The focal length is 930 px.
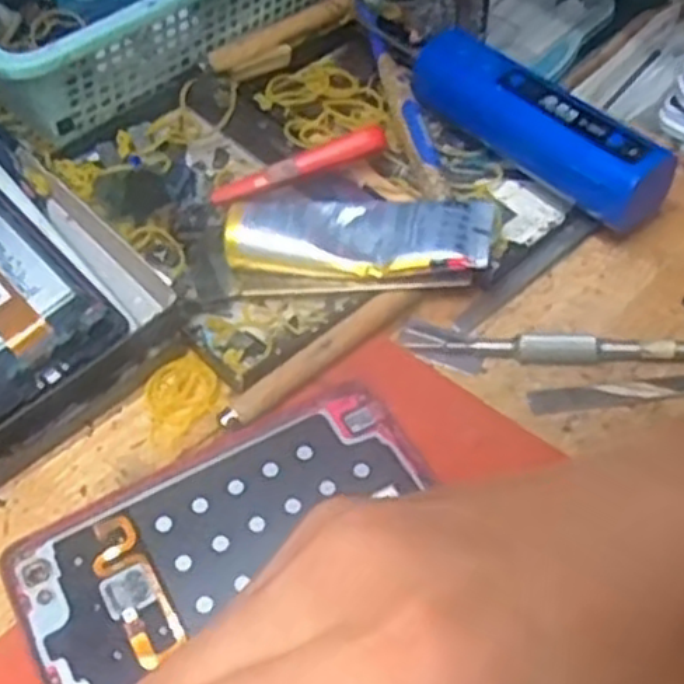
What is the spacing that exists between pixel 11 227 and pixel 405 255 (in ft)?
0.548

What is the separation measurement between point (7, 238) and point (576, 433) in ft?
0.812

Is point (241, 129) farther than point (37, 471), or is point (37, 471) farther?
point (241, 129)

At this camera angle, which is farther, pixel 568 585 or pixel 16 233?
pixel 16 233

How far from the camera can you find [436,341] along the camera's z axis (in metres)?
0.396

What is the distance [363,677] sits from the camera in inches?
6.00

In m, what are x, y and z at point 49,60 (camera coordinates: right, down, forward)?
(-0.128, -0.123, 0.406)

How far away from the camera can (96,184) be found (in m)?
0.434

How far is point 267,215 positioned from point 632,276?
0.166 metres

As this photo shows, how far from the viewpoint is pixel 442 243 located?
0.387m

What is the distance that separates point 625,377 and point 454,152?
0.147 m

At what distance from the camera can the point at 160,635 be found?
32.0 cm

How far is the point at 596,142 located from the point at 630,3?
370 millimetres

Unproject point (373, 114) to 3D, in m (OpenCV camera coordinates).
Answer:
(0.016, -0.117, 0.478)

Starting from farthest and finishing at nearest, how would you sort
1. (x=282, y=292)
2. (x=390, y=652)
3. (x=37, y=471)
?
1. (x=282, y=292)
2. (x=37, y=471)
3. (x=390, y=652)

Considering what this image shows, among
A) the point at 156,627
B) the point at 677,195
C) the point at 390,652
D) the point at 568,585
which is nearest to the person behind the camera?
the point at 390,652

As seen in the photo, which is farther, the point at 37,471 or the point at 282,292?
the point at 282,292

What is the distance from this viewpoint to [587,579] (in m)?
0.178

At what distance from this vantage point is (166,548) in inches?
13.32

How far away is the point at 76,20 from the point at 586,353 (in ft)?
1.050

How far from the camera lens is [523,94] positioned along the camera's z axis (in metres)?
0.416

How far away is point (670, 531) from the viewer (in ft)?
0.634

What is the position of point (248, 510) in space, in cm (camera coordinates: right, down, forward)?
(-3.5, 6.3, 34.8)
